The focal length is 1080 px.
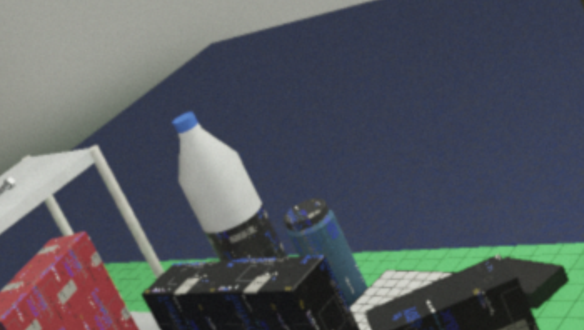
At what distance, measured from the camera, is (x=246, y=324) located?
96.2cm

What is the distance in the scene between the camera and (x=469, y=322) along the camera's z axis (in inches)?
45.53

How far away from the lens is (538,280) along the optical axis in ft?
4.22

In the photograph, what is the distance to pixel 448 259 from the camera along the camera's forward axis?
147.1 cm
